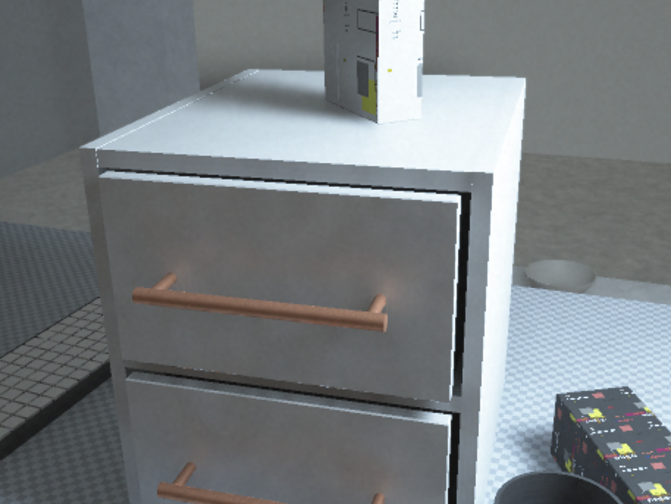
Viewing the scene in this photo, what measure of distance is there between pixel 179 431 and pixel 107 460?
0.626ft

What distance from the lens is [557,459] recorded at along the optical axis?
2.384 ft

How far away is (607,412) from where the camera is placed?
689mm

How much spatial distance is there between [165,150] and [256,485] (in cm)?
25.1

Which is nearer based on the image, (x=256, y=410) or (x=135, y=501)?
(x=256, y=410)

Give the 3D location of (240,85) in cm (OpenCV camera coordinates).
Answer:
(-8.6, -15.0, 73.3)

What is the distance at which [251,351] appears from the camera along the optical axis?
21.58 inches

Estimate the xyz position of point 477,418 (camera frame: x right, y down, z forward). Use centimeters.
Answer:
(9.4, 10.9, 53.3)

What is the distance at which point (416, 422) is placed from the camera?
53.3 centimetres

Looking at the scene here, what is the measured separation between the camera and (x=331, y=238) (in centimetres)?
50.0

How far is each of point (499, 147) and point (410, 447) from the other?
0.679 ft

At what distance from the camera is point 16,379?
84.8 centimetres

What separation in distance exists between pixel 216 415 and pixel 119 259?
13.0cm

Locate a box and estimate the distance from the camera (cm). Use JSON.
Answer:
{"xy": [659, 497], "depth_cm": 58.7}

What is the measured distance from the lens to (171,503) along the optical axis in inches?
24.46

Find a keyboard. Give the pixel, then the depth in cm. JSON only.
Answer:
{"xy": [19, 388], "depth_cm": 83.2}

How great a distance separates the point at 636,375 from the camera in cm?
86.6
